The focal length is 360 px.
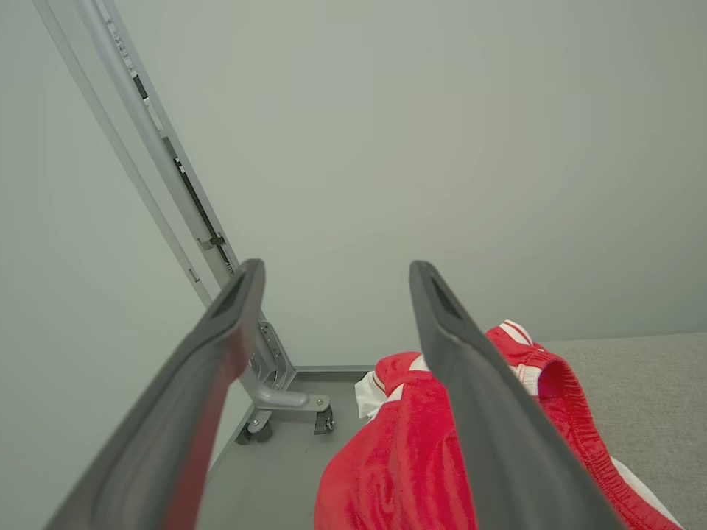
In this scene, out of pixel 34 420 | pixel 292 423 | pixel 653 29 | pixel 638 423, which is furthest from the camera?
pixel 292 423

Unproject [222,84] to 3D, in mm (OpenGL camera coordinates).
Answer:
(-250, 348, -656)

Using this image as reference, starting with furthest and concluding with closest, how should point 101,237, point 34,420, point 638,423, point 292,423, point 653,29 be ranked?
point 292,423, point 101,237, point 34,420, point 653,29, point 638,423

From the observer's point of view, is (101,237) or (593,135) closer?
(593,135)

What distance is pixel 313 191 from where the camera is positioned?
0.716m

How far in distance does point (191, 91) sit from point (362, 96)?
356 mm

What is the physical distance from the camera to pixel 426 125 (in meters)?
0.595

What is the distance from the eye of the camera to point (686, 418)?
11.97 inches

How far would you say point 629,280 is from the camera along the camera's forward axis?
625 mm

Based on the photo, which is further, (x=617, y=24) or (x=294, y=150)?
(x=294, y=150)

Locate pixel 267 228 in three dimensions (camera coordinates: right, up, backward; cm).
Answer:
(-19.1, 8.4, -79.4)

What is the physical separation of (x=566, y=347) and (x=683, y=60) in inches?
16.13

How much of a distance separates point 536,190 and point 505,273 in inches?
6.39

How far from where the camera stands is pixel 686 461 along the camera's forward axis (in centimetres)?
27.5

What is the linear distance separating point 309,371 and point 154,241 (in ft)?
1.823

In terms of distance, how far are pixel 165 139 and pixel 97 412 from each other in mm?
552

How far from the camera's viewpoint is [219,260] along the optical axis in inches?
34.50

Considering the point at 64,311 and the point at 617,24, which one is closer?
the point at 617,24

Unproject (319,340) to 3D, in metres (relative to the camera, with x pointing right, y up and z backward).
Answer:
(-0.084, -0.190, -0.916)

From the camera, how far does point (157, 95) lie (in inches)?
27.81

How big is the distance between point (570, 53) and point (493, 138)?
0.145 meters

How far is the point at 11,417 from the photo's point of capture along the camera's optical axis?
49.0 cm

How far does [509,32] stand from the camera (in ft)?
1.650
